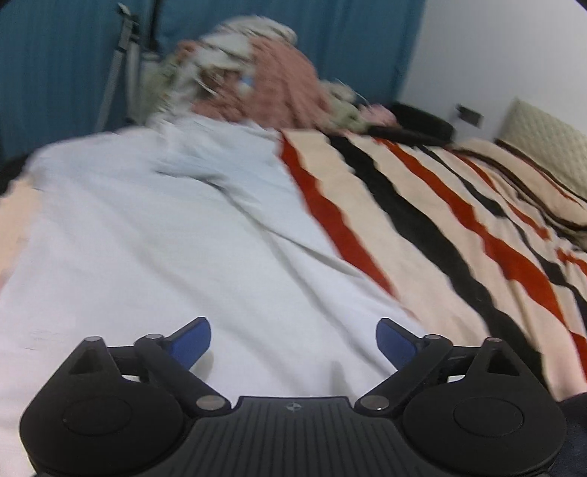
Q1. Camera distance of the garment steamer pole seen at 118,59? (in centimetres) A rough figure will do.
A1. I'd say 92 cm.

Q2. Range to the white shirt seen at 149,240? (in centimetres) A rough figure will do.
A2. It's about 27 cm away.

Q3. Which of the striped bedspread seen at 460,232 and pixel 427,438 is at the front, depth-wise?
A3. It looks like pixel 427,438 is nearer.

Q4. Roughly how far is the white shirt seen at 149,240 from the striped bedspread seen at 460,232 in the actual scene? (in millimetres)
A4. Around 534 mm.

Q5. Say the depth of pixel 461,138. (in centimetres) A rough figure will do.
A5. Its depth is about 143 cm.

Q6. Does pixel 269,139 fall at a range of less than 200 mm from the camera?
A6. no

